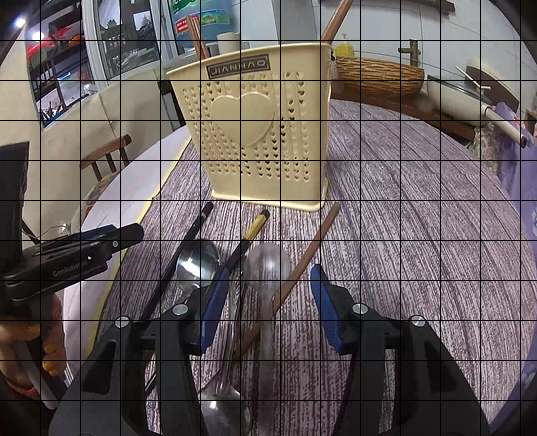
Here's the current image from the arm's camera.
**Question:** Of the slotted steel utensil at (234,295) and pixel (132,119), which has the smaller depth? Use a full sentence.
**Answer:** Of pixel (132,119) and the slotted steel utensil at (234,295), the one nearer the lens is the slotted steel utensil at (234,295).

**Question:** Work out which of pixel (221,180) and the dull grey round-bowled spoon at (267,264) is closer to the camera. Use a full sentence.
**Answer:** When pixel (221,180) and the dull grey round-bowled spoon at (267,264) are compared by distance to the camera, the closer is the dull grey round-bowled spoon at (267,264).

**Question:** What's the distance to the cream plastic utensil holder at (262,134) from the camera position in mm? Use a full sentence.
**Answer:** The z-distance from the camera to the cream plastic utensil holder at (262,134) is 163 mm.

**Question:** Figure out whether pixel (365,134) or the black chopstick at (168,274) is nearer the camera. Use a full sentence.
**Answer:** In the depth comparison of the black chopstick at (168,274) and pixel (365,134), the closer one is the black chopstick at (168,274).

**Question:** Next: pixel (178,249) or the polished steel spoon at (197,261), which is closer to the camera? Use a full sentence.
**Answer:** Between pixel (178,249) and the polished steel spoon at (197,261), the one that comes first in depth is the polished steel spoon at (197,261).

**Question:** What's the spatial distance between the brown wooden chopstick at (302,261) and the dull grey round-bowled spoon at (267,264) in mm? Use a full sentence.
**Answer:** The actual distance between the brown wooden chopstick at (302,261) and the dull grey round-bowled spoon at (267,264) is close to 29 mm.

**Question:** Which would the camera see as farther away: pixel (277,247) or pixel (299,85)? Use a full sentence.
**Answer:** In this photo, of pixel (277,247) and pixel (299,85), the more distant one is pixel (277,247).

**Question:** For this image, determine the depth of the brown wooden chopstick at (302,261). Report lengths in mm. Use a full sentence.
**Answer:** The distance from the camera to the brown wooden chopstick at (302,261) is 165 mm.

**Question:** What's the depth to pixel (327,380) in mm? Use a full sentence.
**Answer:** The camera sees pixel (327,380) at a depth of 97 mm.

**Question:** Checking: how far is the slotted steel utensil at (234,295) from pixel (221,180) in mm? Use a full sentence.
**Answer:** A straight line from the slotted steel utensil at (234,295) to pixel (221,180) would be 127 mm long.

